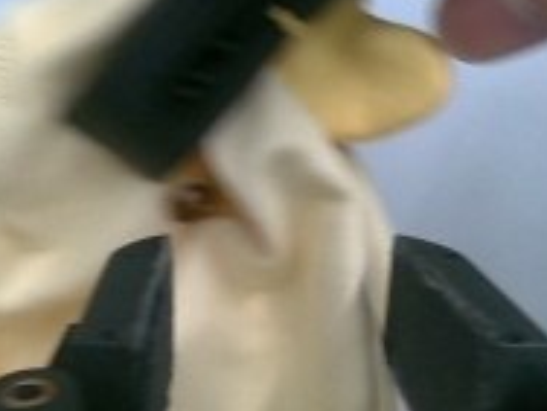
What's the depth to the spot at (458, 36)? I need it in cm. 11.7 cm
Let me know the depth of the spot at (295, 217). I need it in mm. 124 mm
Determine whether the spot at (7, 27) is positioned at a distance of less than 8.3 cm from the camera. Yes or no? No
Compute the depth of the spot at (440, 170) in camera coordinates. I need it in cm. 27.0 cm
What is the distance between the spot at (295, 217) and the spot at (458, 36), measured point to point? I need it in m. 0.044 m
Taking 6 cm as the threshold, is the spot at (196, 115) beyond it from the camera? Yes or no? Yes
